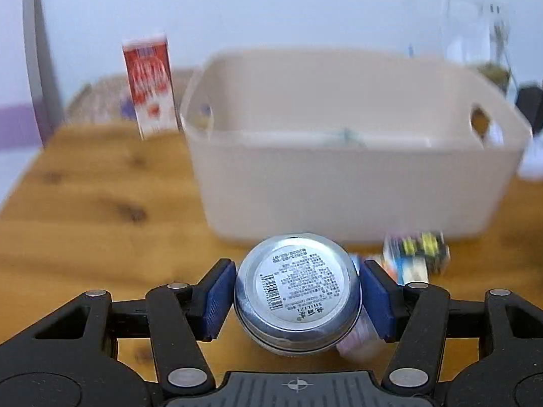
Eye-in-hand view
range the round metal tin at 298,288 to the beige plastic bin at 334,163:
5.5 inches
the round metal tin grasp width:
1.8 inches
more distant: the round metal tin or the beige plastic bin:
the beige plastic bin
